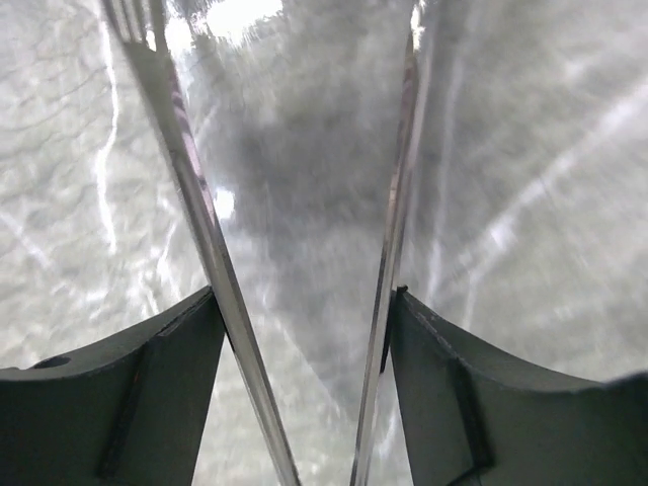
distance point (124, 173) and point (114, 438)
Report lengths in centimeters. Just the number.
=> 11.7
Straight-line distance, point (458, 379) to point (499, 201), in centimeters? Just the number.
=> 11.4
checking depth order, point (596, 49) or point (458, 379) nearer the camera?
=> point (458, 379)
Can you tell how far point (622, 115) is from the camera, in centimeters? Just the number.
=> 14.8
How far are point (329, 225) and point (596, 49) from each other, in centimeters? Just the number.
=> 11.6
